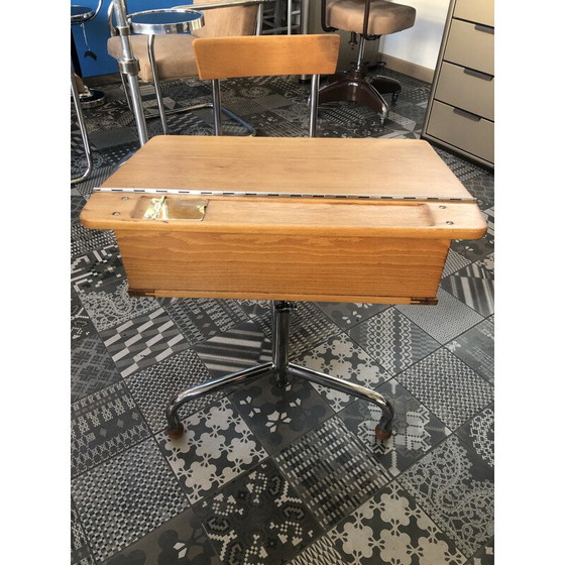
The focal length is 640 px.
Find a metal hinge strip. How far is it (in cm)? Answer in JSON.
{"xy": [291, 196], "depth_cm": 97.6}
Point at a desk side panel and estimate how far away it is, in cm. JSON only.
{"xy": [283, 266], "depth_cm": 99.6}
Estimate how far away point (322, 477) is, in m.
1.370
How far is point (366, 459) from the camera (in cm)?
141.0
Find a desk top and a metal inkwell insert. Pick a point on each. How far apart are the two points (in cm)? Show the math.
Desk top: at (290, 179), depth ≈ 102.7 cm
Metal inkwell insert: at (176, 209), depth ≈ 94.3 cm
Difference in the image plane ≈ 17.8 cm
Depth difference = 102.7 − 94.3 = 8.4 cm
Distance = √(difference in the image plane² + depth difference²) = √(17.8² + 8.4²) = 19.7 cm
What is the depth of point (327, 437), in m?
1.454
